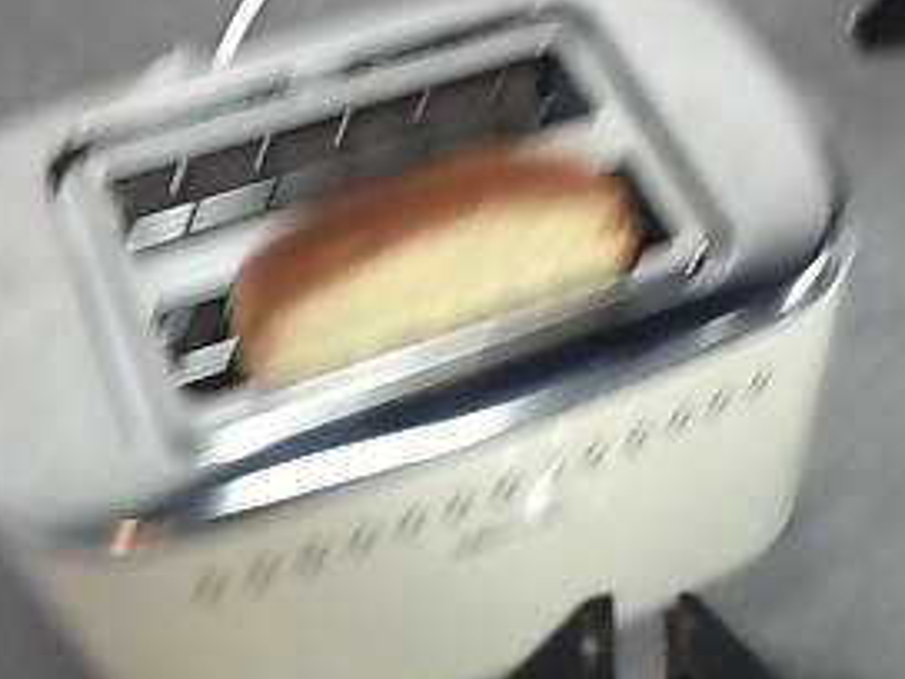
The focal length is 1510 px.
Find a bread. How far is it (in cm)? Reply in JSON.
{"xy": [500, 227], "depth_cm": 36.9}
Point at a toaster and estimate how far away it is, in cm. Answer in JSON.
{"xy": [301, 560], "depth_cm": 38.1}
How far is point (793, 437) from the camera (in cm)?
47.2
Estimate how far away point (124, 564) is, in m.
0.35
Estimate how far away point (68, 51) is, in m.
0.67
